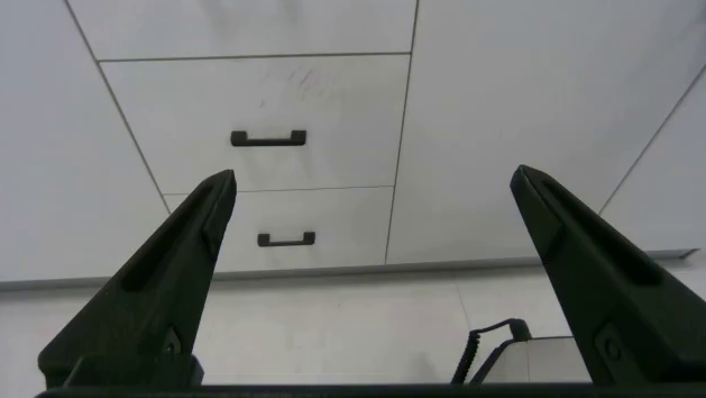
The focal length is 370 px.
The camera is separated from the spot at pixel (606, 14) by 0.430 meters.
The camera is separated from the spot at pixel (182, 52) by 0.423 meters.
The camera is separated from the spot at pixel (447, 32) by 0.429 meters.
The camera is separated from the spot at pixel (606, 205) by 0.665 meters.
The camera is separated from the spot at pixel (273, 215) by 0.611 meters.
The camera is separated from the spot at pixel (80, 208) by 0.564 meters.
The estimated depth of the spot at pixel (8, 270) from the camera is 0.651 meters.
